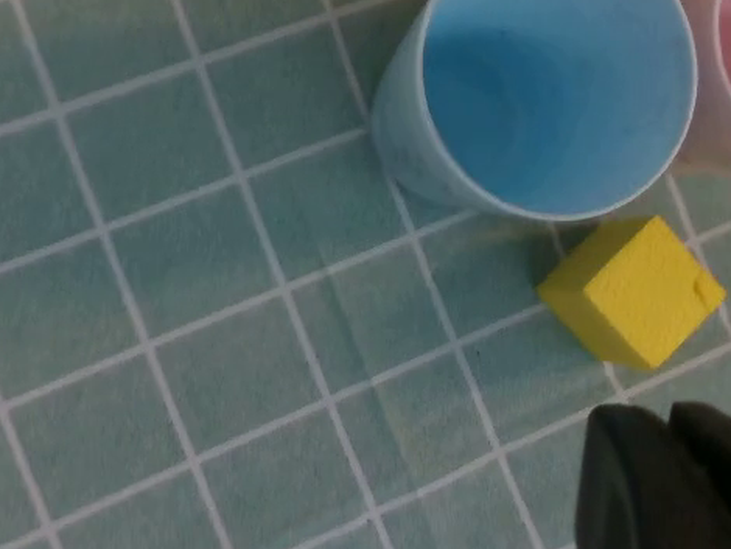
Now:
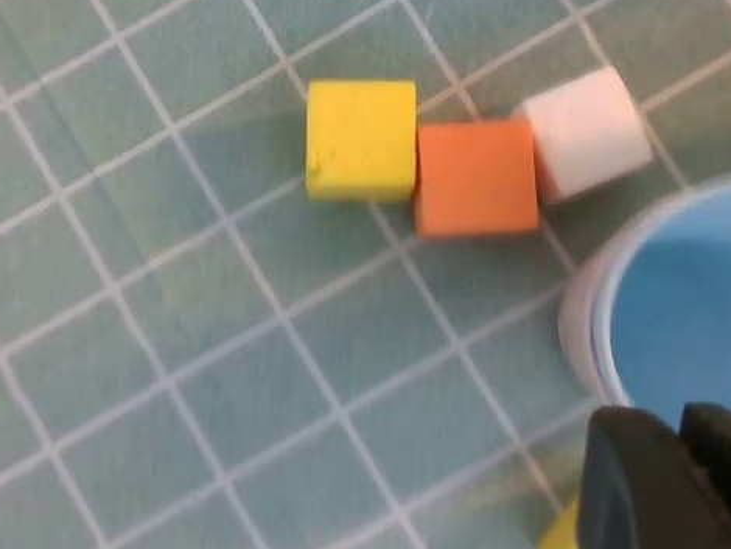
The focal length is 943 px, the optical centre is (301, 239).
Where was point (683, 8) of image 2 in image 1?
out of view
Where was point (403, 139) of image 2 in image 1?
out of view
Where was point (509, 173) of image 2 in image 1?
out of view
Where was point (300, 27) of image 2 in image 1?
out of view
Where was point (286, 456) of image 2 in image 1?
[312, 153]
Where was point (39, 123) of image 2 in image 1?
out of view
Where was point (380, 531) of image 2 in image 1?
[392, 242]
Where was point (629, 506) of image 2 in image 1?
on the gripper
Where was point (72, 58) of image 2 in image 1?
out of view
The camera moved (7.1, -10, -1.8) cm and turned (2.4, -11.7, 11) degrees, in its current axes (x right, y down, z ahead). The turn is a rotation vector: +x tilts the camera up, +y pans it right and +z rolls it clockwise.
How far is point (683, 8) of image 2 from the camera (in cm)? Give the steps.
In image 1: out of view, so can't triangulate
Depth ≈ 35.5 cm
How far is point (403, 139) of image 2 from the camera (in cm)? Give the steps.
In image 1: out of view, so can't triangulate
Depth ≈ 31.2 cm
